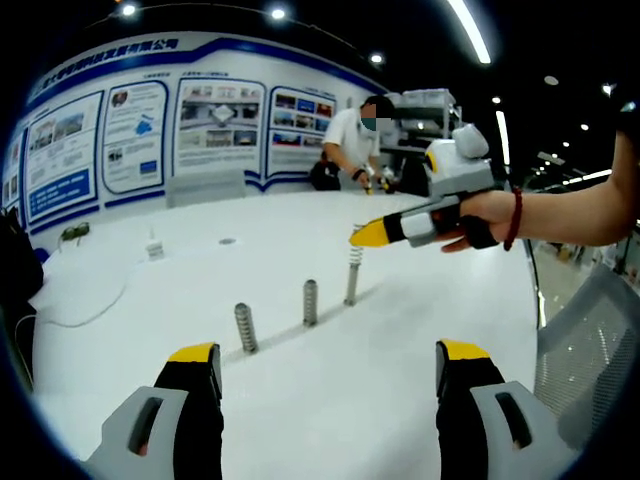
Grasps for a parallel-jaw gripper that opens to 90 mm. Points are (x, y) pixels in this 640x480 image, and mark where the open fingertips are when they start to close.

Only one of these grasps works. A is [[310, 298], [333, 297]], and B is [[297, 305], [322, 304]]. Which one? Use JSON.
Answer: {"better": "B", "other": "finger_hits_object"}

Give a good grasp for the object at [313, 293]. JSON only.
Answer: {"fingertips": [[299, 301], [322, 309]]}

